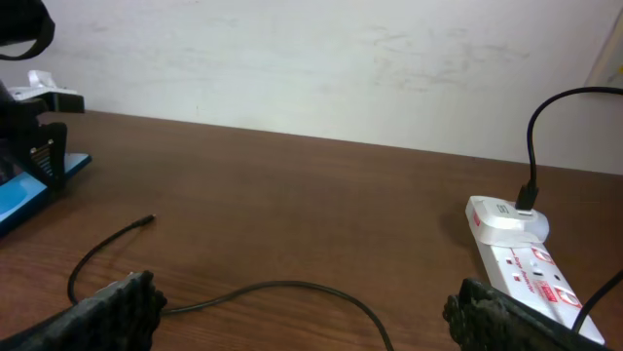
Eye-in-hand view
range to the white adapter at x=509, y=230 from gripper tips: 31 centimetres
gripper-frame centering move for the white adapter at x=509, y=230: right: 21 centimetres, down: 12 centimetres
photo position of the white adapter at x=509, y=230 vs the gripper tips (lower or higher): higher
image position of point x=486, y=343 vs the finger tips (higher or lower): lower
